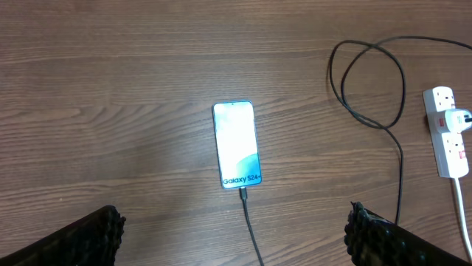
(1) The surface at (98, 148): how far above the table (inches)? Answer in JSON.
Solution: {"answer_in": 0.0}
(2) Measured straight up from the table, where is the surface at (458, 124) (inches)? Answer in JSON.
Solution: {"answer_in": 2.2}
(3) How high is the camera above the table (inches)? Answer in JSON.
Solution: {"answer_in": 17.3}
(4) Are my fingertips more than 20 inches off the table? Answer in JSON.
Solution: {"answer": false}
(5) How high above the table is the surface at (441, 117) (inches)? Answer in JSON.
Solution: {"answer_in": 1.6}
